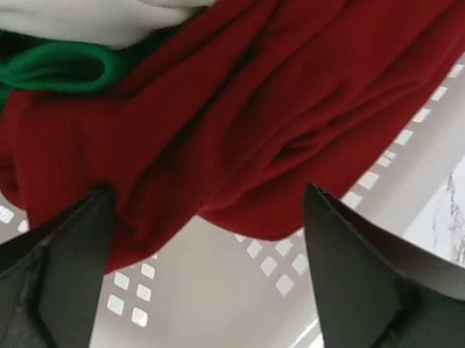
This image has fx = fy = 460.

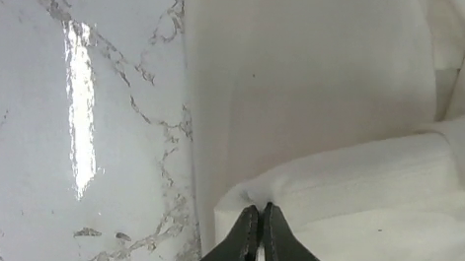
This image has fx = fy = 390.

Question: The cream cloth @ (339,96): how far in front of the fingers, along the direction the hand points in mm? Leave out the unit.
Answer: 92

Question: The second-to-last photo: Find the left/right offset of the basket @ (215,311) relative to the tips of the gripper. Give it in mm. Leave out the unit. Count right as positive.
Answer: +4

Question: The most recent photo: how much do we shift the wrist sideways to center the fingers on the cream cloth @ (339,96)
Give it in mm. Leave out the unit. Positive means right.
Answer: +44

